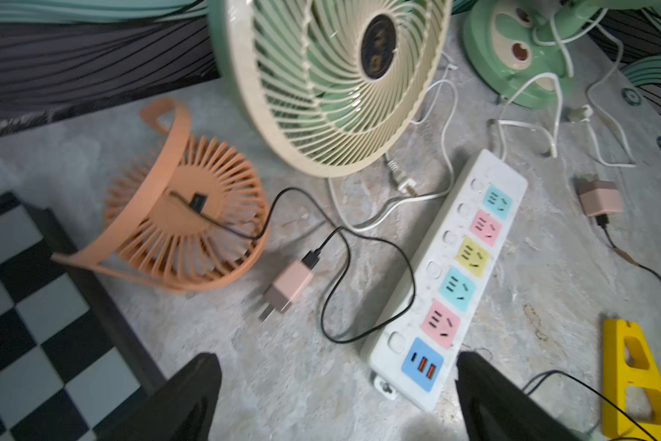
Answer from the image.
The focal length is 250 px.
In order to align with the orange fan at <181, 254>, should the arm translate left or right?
left
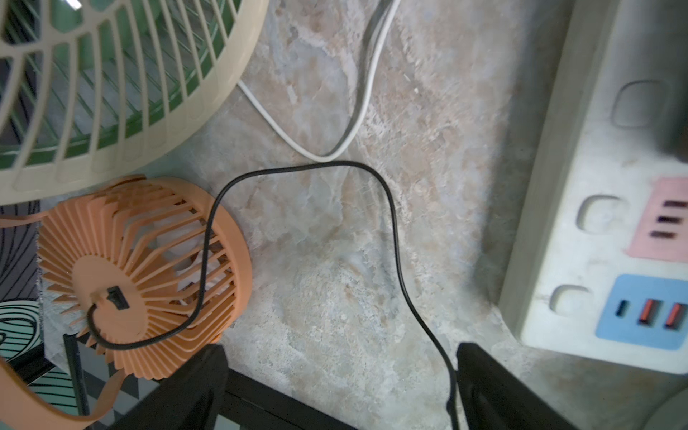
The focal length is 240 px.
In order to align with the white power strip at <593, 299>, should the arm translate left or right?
right
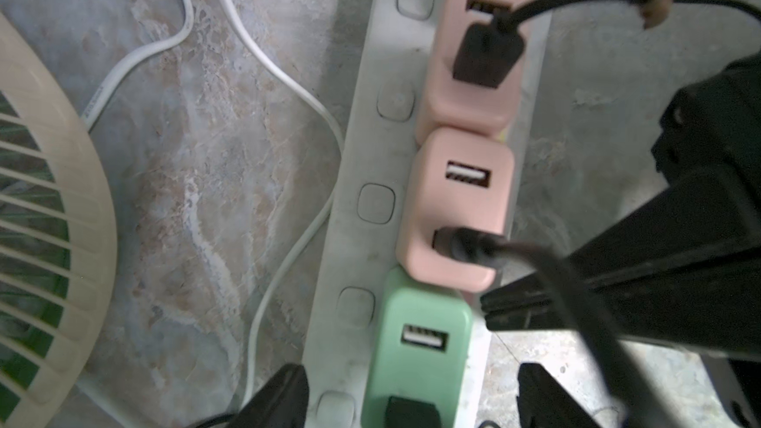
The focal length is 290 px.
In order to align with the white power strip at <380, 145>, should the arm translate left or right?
left
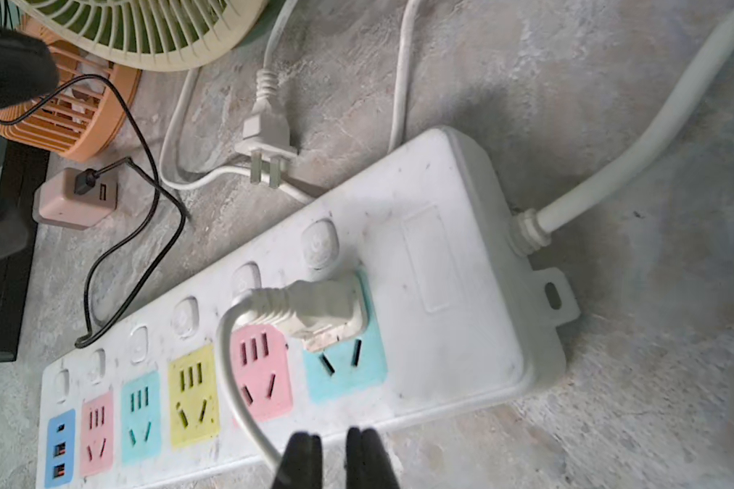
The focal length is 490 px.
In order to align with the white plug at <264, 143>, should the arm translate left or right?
left
